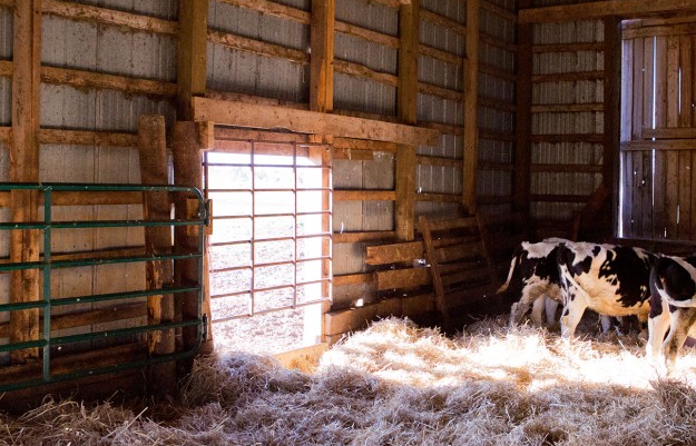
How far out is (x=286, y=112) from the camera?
25.1 feet

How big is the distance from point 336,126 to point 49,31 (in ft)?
10.9

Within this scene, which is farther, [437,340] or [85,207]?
[437,340]

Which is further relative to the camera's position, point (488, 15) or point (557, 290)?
point (488, 15)

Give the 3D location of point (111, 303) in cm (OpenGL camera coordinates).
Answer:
(-198, -67, -648)

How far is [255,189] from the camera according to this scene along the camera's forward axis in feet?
24.8

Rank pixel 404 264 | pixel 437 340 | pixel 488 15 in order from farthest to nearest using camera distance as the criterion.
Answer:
pixel 488 15 → pixel 404 264 → pixel 437 340

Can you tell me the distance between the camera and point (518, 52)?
12954 mm

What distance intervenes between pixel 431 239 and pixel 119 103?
5028 mm

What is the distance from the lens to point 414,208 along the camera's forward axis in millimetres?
10336

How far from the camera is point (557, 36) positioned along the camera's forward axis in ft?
42.1

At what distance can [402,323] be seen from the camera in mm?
9108

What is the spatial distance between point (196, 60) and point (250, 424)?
3189 millimetres

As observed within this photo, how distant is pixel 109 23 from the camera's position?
6.40 meters

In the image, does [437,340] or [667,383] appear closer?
[667,383]

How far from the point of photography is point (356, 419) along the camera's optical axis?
18.9 ft

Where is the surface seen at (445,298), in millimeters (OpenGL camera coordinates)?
(1355, -1041, -10430)

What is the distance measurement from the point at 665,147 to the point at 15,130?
10055mm

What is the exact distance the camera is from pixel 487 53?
12.1 metres

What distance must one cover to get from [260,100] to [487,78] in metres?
5.52

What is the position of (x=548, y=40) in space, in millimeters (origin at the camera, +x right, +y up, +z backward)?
(3488, 3177, -12896)

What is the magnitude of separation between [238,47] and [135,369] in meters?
3.23

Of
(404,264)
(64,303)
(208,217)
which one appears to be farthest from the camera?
(404,264)
